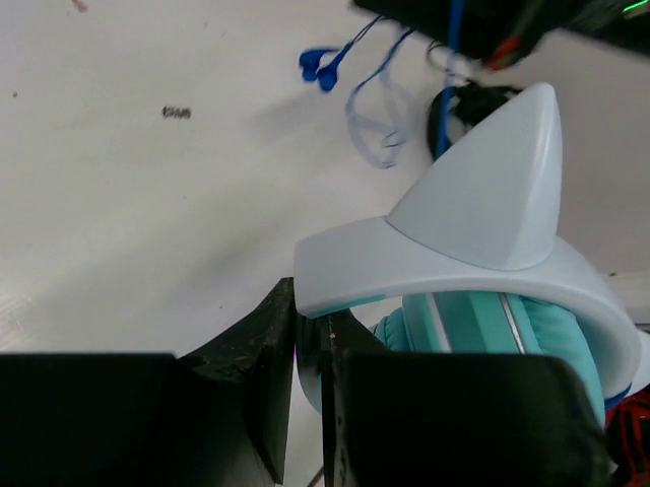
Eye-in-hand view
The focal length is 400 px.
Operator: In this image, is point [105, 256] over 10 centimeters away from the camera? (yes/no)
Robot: yes
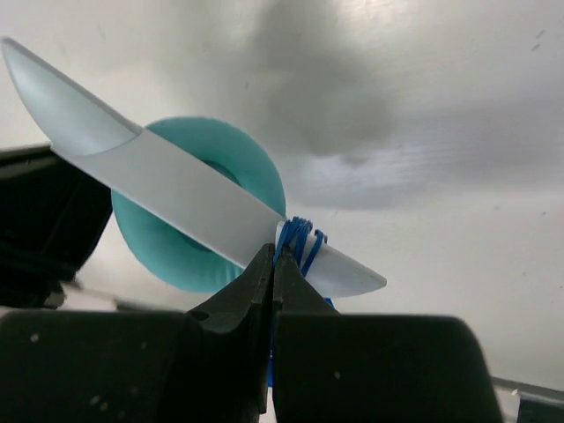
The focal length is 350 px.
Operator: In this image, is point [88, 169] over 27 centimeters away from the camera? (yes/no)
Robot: no
